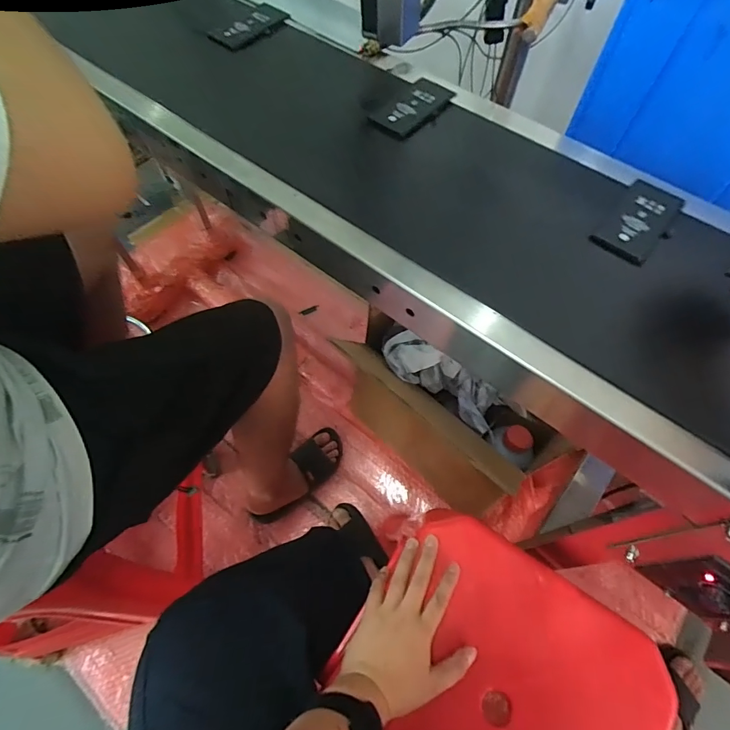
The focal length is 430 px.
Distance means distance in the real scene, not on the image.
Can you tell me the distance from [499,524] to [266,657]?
1.929 feet

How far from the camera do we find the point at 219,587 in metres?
0.45

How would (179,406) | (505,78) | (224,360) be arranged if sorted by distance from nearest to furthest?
1. (179,406)
2. (224,360)
3. (505,78)

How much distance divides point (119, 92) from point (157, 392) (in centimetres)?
33.8

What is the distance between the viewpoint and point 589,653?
45.0cm

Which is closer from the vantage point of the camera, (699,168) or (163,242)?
(699,168)

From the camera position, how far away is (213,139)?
1.373 feet

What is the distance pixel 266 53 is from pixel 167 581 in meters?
0.79

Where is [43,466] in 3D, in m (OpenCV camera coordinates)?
(-0.313, 0.099, 0.420)

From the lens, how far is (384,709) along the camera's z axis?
1.286 feet

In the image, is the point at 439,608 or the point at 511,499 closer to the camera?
the point at 439,608

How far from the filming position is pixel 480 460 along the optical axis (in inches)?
24.16

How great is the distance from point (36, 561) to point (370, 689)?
33.9 centimetres

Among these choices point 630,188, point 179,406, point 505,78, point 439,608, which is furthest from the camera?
point 505,78

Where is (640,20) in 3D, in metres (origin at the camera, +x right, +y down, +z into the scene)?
(0.280, -0.350, 0.445)

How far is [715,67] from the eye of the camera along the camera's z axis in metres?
0.43

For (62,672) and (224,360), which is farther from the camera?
(62,672)

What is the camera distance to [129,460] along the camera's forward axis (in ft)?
1.65

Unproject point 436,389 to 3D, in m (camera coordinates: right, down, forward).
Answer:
(0.126, 0.043, 0.766)

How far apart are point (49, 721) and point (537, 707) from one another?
0.91 m

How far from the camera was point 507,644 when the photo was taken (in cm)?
45.2

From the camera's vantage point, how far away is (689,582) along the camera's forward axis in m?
0.34

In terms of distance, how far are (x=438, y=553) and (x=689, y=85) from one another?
1.848 feet
